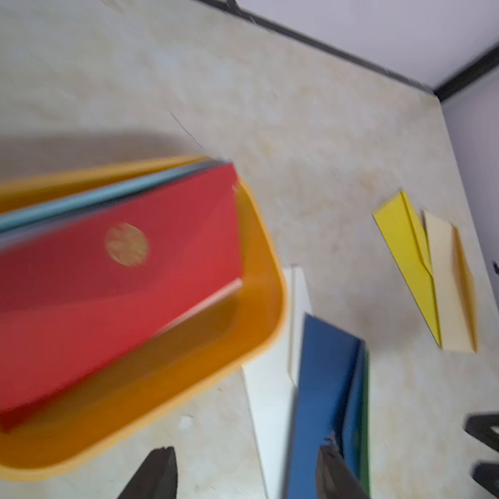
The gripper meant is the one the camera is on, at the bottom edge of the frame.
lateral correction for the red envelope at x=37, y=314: left
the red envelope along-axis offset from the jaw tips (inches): 4.0
